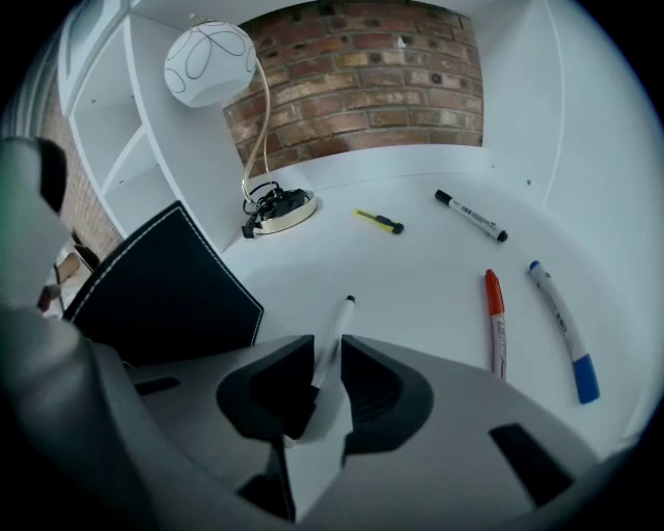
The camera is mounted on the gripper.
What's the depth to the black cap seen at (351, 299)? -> Around 13.3 cm
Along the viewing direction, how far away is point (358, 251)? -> Around 18.0 cm
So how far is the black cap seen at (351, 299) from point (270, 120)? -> Around 49.5 cm
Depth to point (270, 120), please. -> Around 32.9 cm
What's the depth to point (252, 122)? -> Around 32.7 cm
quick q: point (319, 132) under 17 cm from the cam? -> No
